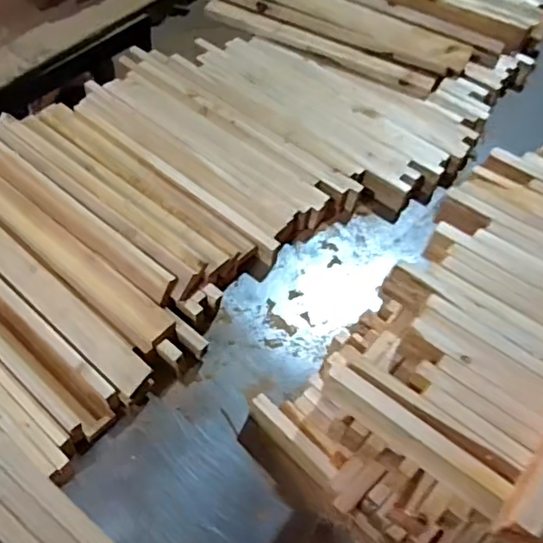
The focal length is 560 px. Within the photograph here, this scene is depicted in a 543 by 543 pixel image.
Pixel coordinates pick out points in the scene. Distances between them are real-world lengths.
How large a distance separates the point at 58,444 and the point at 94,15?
95.1 centimetres

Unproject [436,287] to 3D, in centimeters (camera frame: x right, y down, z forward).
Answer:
(16.8, 2.1, 63.8)

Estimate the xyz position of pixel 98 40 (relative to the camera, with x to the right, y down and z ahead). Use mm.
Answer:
(-397, -508, 1243)

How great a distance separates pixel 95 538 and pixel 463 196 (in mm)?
554

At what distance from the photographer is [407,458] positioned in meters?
0.563

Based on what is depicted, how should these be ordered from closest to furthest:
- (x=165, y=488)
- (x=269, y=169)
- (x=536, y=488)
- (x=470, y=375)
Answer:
(x=536, y=488) → (x=470, y=375) → (x=165, y=488) → (x=269, y=169)

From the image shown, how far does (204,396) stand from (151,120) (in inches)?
21.18

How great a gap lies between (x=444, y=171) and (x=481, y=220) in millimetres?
340

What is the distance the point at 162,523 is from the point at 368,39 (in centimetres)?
96.0

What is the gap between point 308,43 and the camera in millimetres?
1154

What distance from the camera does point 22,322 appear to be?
0.778 m

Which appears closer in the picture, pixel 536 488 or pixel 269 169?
pixel 536 488

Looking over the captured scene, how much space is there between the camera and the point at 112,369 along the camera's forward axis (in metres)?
0.732

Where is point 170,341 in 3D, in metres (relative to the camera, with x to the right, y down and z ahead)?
(-0.151, 0.102, 0.781)

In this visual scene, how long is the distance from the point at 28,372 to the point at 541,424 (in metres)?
0.611

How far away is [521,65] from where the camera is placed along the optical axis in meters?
1.206

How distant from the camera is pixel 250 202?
93.9 centimetres

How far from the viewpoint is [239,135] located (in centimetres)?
101.8

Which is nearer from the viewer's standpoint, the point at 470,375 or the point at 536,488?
the point at 536,488

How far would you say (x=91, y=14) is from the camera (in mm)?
1212

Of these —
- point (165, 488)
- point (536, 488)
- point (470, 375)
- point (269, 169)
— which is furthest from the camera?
point (269, 169)

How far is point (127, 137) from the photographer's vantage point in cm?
100.0
